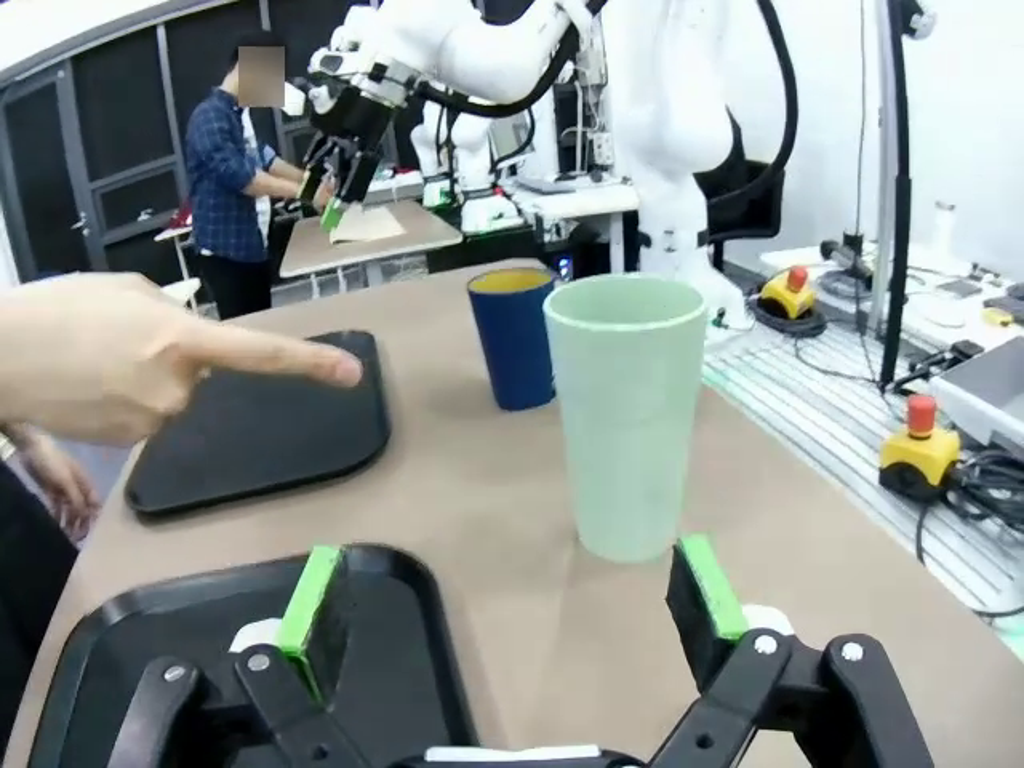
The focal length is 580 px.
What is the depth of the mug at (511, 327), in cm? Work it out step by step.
Real span ≈ 13.3 cm
Endpoints: (511, 268), (511, 410)
Span in the image = 410 - 268 = 142 px
Depth = focal length · real span / span in the image = 580 · 13.3 / 142 = 54.3 cm
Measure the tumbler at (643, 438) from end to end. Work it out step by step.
Real span ≈ 17.6 cm
Endpoints: (619, 274), (660, 554)
Span in the image = √((660 - 619)² + (554 - 274)²) = 283 px
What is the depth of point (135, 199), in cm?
413.6
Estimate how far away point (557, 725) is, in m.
0.253
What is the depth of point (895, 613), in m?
0.271
